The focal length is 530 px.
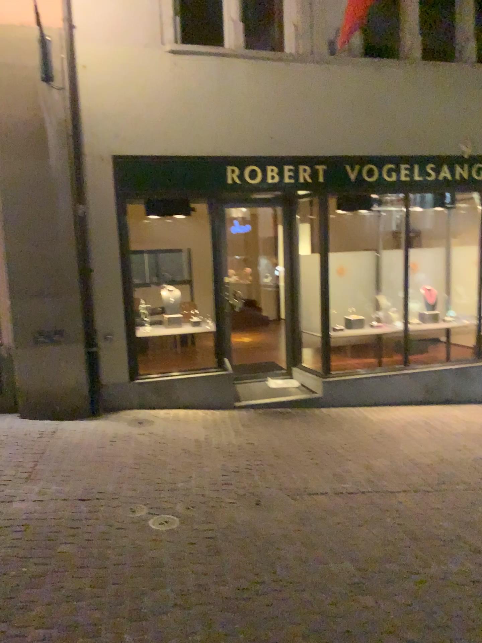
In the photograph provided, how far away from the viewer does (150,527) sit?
335 cm

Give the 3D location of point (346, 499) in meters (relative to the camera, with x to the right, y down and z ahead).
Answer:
(0.78, 1.35, 3.90)

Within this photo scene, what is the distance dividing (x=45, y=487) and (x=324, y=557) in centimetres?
205

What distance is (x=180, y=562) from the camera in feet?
9.71

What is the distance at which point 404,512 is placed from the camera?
3732 millimetres

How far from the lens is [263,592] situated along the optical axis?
2.72 m

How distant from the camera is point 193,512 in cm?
360

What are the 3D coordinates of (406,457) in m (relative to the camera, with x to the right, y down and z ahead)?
(1.51, 1.29, 4.82)

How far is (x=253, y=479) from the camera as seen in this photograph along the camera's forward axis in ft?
13.8

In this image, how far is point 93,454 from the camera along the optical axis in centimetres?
453

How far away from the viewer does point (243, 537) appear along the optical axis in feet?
10.8

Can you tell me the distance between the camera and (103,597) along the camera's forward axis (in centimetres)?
260

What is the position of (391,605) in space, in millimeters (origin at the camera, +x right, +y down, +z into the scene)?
(758, 1453, 2666)

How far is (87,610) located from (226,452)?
2.38m
